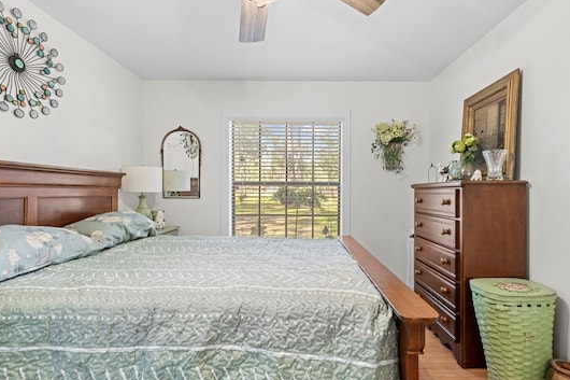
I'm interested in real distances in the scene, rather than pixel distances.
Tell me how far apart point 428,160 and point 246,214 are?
2214 mm

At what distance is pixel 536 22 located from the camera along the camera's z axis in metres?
2.05

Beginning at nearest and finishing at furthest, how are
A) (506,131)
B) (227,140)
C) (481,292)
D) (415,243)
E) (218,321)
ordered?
(218,321) → (481,292) → (506,131) → (415,243) → (227,140)

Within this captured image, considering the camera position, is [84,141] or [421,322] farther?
[84,141]

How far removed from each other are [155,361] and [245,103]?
3.06 meters

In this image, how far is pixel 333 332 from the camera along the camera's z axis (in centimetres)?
114

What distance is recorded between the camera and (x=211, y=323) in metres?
1.18

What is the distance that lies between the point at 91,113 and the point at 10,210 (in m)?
1.23

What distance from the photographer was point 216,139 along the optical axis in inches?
150

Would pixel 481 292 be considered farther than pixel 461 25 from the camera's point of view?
No

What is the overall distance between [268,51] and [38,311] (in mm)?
2570

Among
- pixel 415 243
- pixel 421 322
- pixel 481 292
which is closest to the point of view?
pixel 421 322

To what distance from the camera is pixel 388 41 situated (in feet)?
9.01

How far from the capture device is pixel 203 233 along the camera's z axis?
3809mm

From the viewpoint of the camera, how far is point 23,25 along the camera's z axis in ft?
7.49

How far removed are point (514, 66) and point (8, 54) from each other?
11.1ft

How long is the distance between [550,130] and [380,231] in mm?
2058

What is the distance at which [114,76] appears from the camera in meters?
3.32

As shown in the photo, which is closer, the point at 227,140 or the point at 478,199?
the point at 478,199

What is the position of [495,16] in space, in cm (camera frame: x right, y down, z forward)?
(155, -127, 234)

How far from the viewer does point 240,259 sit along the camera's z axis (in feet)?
5.99

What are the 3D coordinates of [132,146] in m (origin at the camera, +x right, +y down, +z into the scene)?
(-1.66, -0.46, 3.66)

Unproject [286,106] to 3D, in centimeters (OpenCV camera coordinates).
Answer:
(3, -96, 375)
